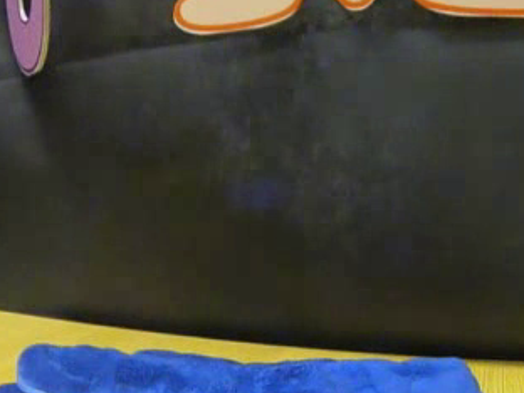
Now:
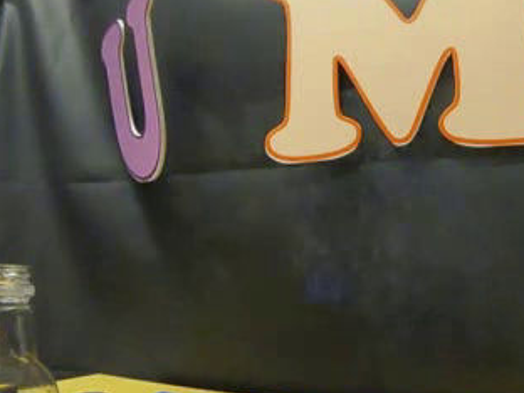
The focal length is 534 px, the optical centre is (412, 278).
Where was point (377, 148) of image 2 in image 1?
[323, 14]
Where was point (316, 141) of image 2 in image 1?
[242, 6]
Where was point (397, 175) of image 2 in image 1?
[348, 49]
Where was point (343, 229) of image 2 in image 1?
[273, 122]
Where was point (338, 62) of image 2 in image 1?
out of view
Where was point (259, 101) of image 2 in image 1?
out of view
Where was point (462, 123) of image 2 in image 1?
out of view
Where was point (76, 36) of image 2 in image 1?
out of view
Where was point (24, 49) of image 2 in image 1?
out of view
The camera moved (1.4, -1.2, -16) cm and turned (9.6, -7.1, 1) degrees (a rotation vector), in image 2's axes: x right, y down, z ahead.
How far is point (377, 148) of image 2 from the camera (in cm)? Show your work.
Same point in image 1: (323, 14)
Lens distortion: too large to triangulate
Estimated depth ~ 63.5 cm
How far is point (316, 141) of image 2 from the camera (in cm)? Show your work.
Same point in image 1: (242, 6)
Lens distortion: too large to triangulate
Estimated depth ~ 64.1 cm
